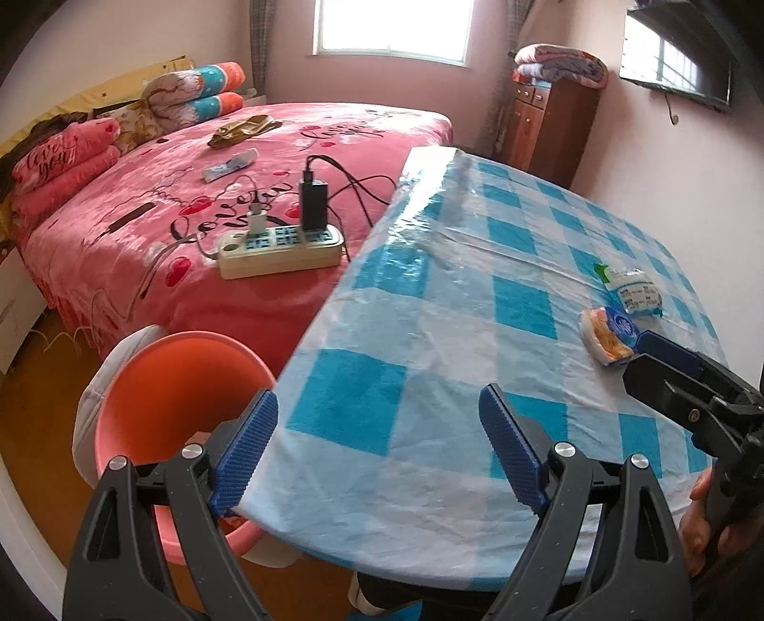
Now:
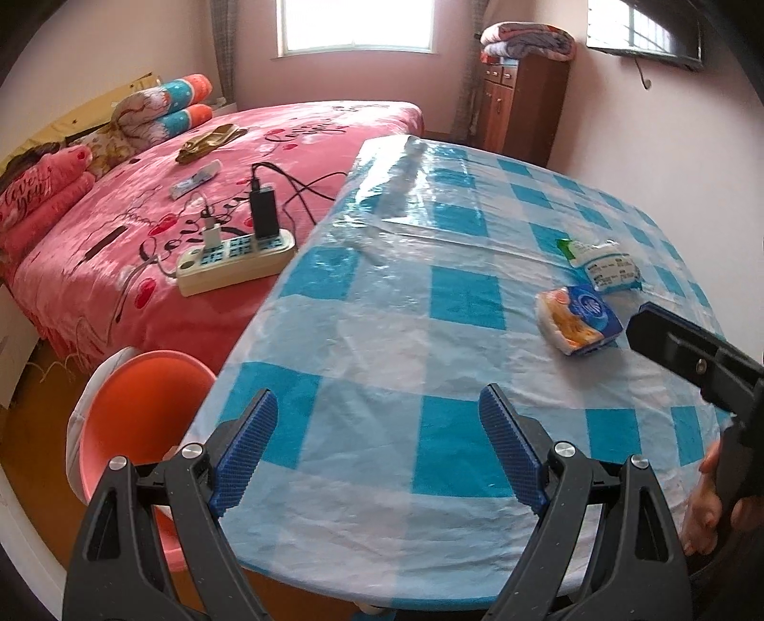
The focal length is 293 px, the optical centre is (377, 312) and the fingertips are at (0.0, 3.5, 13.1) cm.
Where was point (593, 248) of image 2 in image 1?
[625, 274]
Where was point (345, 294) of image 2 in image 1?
[422, 292]
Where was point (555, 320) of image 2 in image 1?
[597, 335]
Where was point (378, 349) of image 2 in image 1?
[456, 346]
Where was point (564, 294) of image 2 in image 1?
[603, 313]
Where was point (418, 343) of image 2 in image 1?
[488, 343]
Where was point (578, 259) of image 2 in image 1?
[612, 283]
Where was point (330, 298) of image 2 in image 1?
[408, 294]
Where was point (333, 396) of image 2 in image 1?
[419, 386]
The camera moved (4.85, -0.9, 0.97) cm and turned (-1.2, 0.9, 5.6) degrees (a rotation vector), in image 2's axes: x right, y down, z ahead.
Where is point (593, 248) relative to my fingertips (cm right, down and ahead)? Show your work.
In image 1: (625, 274)
Lens distortion: too large to triangulate
Estimated depth ≈ 22.4 cm
Right of the camera ≈ 21.2 cm
Down from the camera ≈ -6.3 cm
Offset = (right, down, depth) - fingertips = (21.2, -6.3, 22.4) - (0.0, 3.5, 13.1) = (21.2, -9.8, 9.3) cm
If I closed now, would that point be between the fingertips? no
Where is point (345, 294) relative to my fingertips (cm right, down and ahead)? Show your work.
In image 1: (422, 292)
Lens distortion: small
Without the rotation = (422, 292) rotated by (1.2, -0.9, -5.6) degrees = (415, 282)
Parallax in x = 415 - 345 = 70 px
Pixels from centre = 415 - 377 = 38 px
Depth = (focal length * move right - pixels from centre * move ahead) / parallax = (293 * 4.85 - 38 * 0.97) / 70 = (1421.05 - 36.86) / 70 = 1384.19 / 70 = 19.8 cm
Right of the camera = (x - centre x) * depth / focal length = (345 - 377) * 19.8 / 293 = -2.2 cm
Down from the camera = (y - centre y) * depth / focal length = (294 - 312) * 19.8 / 293 = -1.2 cm
Offset = (right, down, depth) - fingertips = (-2.2, -1.2, 19.8) - (0.0, 3.5, 13.1) = (-2.2, -4.7, 6.7) cm
If I closed now, would that point be between the fingertips? no
